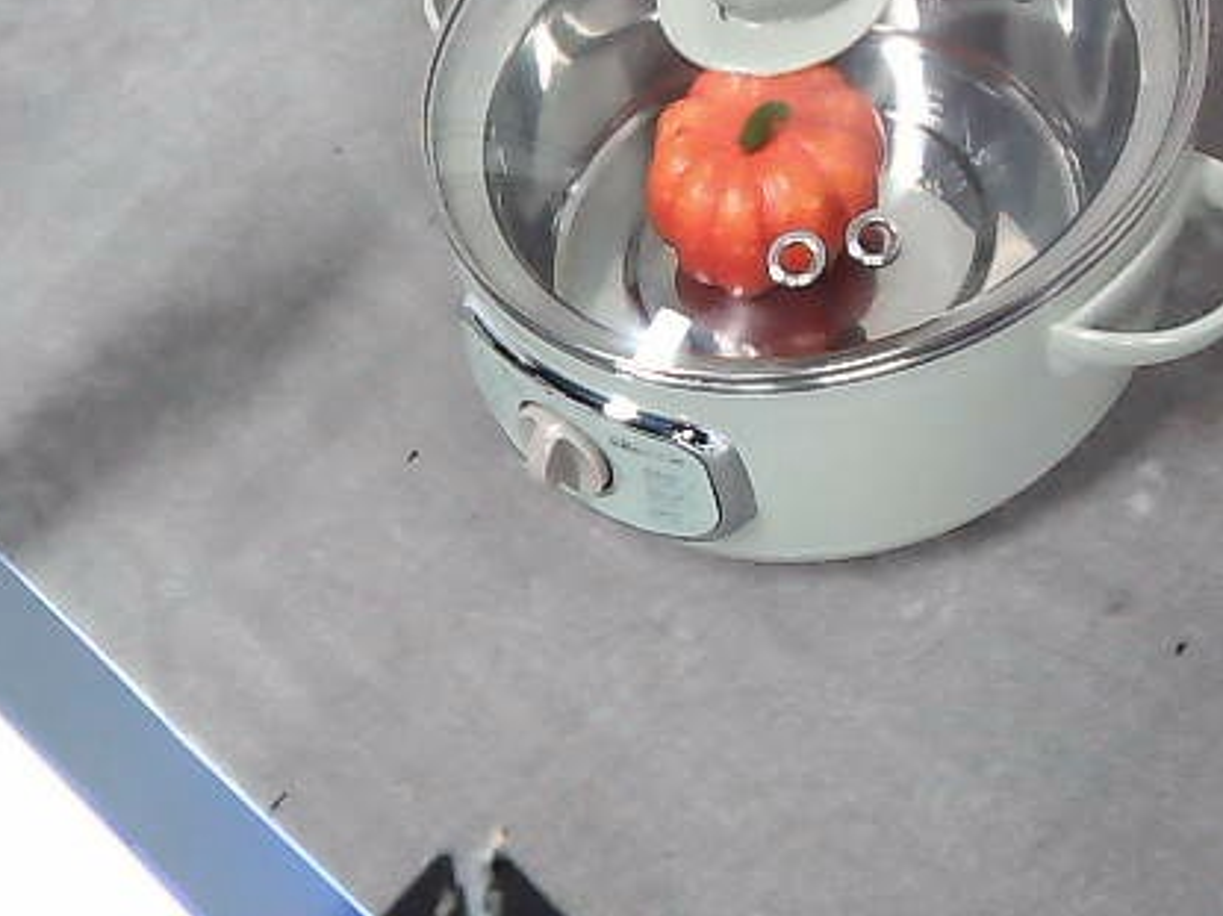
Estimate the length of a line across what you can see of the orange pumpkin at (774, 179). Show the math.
Actual size ≈ 7.7 cm
Endpoints: (649, 187), (879, 174)
Size in the image = √((879 − 649)² + (187 − 174)²) = 230 px
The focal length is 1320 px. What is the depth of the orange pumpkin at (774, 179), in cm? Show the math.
Depth = focal length × actual size / size in the image = 1320 × 7.7 / 230 = 44.2 cm
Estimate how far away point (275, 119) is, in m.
0.663
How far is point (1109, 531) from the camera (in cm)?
47.4
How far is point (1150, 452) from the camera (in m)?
0.481
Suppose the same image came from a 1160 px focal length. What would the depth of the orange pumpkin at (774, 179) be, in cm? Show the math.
Depth = focal length × actual size / size in the image = 1160 × 7.7 / 230 = 38.8 cm
